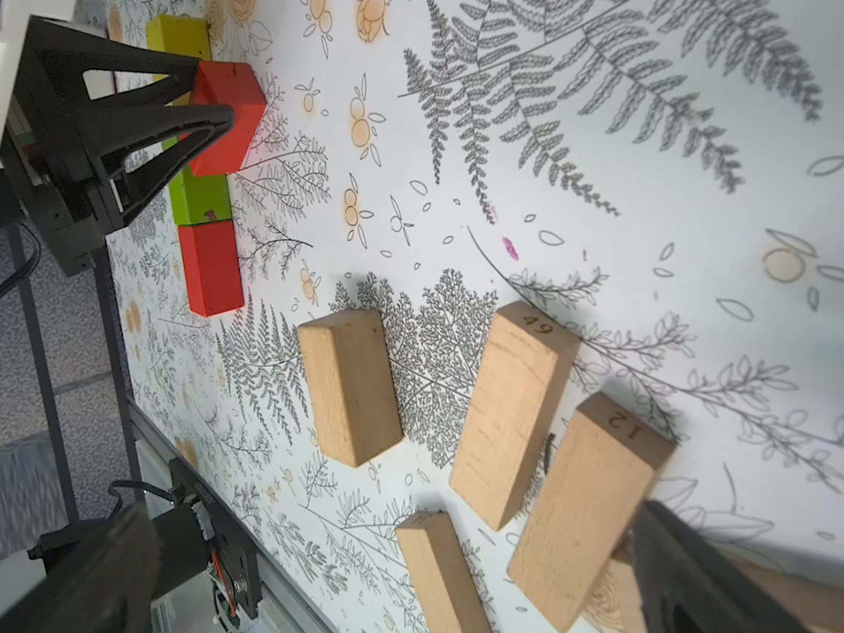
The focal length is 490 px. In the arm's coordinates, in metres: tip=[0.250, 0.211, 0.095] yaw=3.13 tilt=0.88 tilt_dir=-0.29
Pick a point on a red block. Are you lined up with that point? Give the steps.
Red block: pixel (243, 134)
Where the gripper would land if lowered vertically: (599, 382)
Gap right in the picture ≈ -0.217 m
Gap up in the picture ≈ 0.062 m
Picture right, in the arm's axes = (cos(yaw), sin(yaw)) = (cos(3.13), sin(3.13)) = (-1.000, 0.012)
Picture up, in the arm's axes = (-sin(yaw), cos(yaw)) = (-0.012, -1.000)
Move = gap right × picture right + gap up × picture up = -0.217 × (-1.000, 0.012) + 0.062 × (-0.012, -1.000) = (0.216, -0.065) m
Target = tip + move = (0.250, 0.211) + (0.216, -0.065) = (0.466, 0.146) m
Length of the move = √(0.216² + (-0.065)²) = 0.226 m
Lined up (within 0.02 m)? 0.226 ≥ 0.02, so no
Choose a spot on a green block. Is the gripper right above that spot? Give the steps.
Green block: pixel (199, 199)
Where the gripper would land if lowered vertically: (599, 382)
Gap right in the picture ≈ -0.259 m
Gap up in the picture ≈ 0.023 m
Picture right, in the arm's axes = (cos(yaw), sin(yaw)) = (cos(3.13), sin(3.13)) = (-1.000, 0.012)
Picture up, in the arm's axes = (-sin(yaw), cos(yaw)) = (-0.012, -1.000)
Move = gap right × picture right + gap up × picture up = -0.259 × (-1.000, 0.012) + 0.023 × (-0.012, -1.000) = (0.259, -0.026) m
Target = tip + move = (0.250, 0.211) + (0.259, -0.026) = (0.509, 0.185) m
Length of the move = √(0.259² + (-0.026)²) = 0.260 m
Lined up (within 0.02 m)? 0.260 ≥ 0.02, so no
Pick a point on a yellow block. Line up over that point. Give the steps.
Yellow block: pixel (175, 35)
Where the gripper would land if lowered vertically: (599, 382)
Gap right in the picture ≈ -0.268 m
Gap up in the picture ≈ 0.117 m
Picture right, in the arm's axes = (cos(yaw), sin(yaw)) = (cos(3.13), sin(3.13)) = (-1.000, 0.012)
Picture up, in the arm's axes = (-sin(yaw), cos(yaw)) = (-0.012, -1.000)
Move = gap right × picture right + gap up × picture up = -0.268 × (-1.000, 0.012) + 0.117 × (-0.012, -1.000) = (0.267, -0.120) m
Target = tip + move = (0.250, 0.211) + (0.267, -0.120) = (0.517, 0.091) m
Length of the move = √(0.267² + (-0.120)²) = 0.293 m
Lined up already (within 0.02 m)? 0.293 ≥ 0.02, so no
